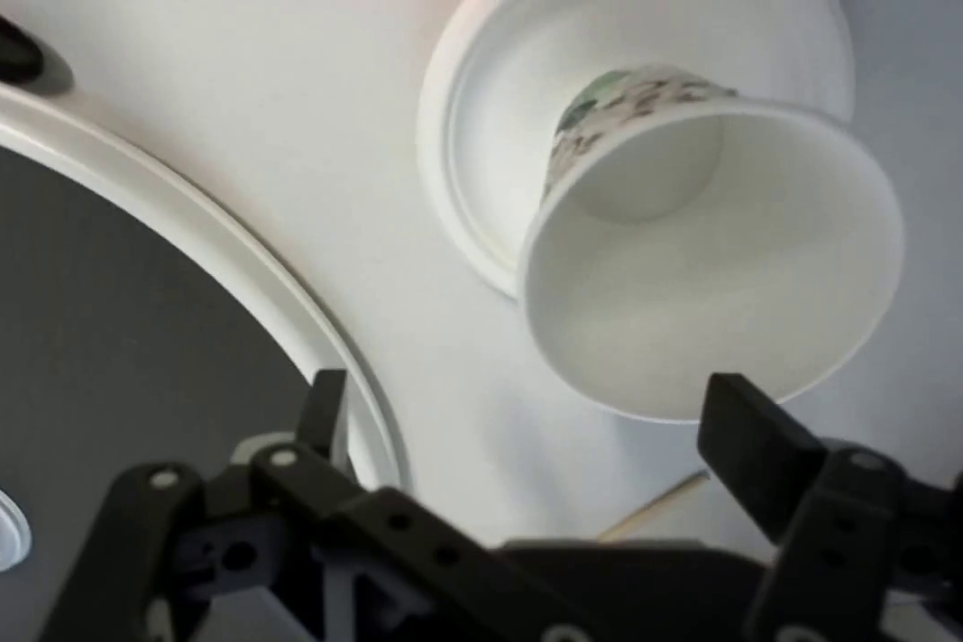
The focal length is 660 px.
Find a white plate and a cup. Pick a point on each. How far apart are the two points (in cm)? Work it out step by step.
White plate: at (525, 50), depth ≈ 24.4 cm
Cup: at (649, 244), depth ≈ 26.3 cm
Offset across the image ≈ 8.7 cm
Depth offset = 26.3 − 24.4 = 1.9 cm
Straight-line distance = √(offset across the image² + depth offset²) = √(8.7² + 1.9²) = 8.9 cm
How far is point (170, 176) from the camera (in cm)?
28.1
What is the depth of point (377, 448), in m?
0.327
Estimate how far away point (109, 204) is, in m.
0.282
